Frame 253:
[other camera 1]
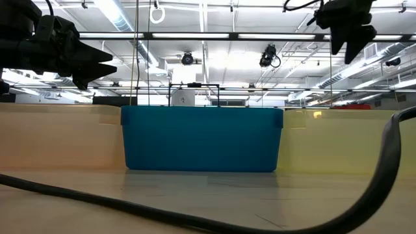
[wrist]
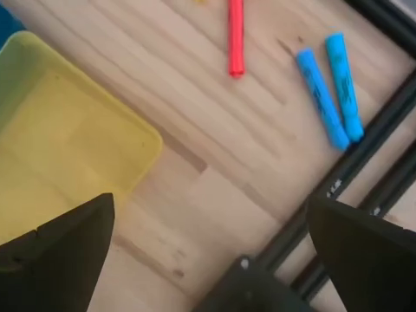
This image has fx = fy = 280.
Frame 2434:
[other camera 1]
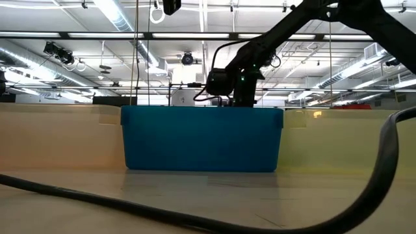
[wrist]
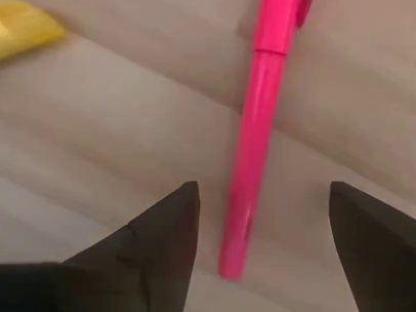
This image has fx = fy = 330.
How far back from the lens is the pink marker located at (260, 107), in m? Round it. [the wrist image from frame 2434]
0.10 m.

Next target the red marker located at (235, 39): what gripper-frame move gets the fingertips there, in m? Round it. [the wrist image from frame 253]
Right 0.05 m, up 0.07 m and forward 0.25 m.

